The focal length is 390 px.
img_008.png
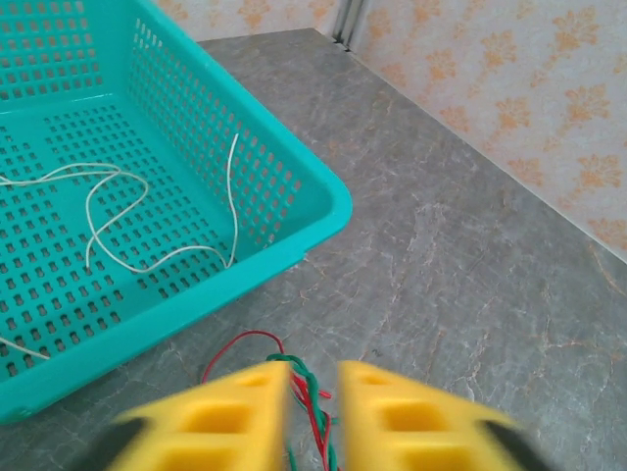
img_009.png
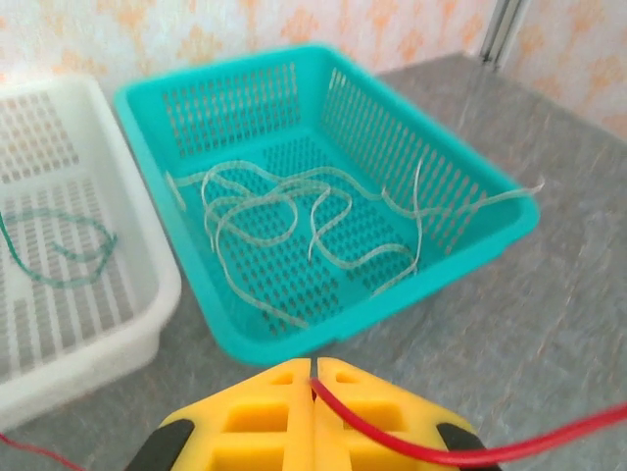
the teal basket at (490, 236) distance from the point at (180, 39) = 41 cm
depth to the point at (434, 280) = 25 cm
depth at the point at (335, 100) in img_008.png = 54 cm
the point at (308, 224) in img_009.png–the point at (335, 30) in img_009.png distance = 32 cm
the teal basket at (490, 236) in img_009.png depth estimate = 27 cm
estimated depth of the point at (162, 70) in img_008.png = 35 cm
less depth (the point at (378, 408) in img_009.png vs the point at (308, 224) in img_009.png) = The point at (378, 408) in img_009.png
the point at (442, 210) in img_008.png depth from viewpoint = 44 cm
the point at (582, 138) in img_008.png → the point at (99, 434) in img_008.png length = 63 cm
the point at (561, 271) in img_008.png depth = 43 cm
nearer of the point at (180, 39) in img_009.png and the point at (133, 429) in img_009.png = The point at (133, 429) in img_009.png
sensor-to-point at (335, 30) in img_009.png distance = 56 cm
